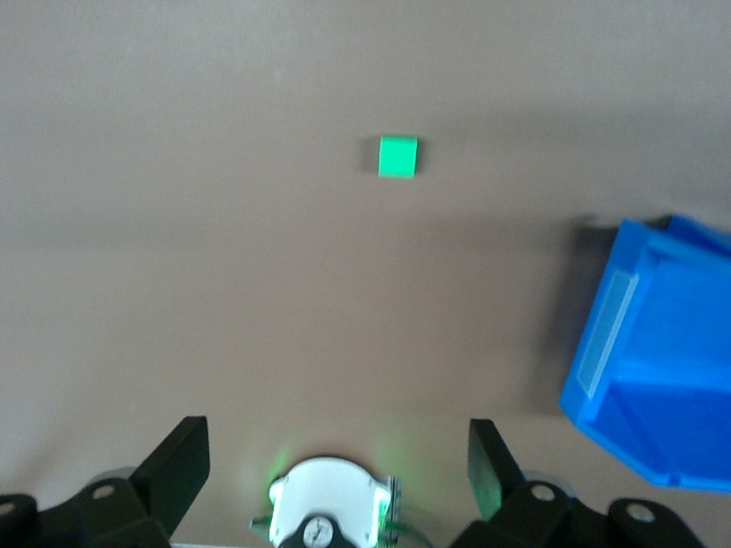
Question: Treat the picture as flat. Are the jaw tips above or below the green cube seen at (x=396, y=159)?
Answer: Below.

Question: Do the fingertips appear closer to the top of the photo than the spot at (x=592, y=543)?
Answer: Yes.

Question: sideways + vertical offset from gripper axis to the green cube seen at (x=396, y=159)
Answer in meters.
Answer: Right 0.037 m, up 0.156 m.

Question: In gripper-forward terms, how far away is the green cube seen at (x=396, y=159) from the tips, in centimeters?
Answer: 28.8 cm.

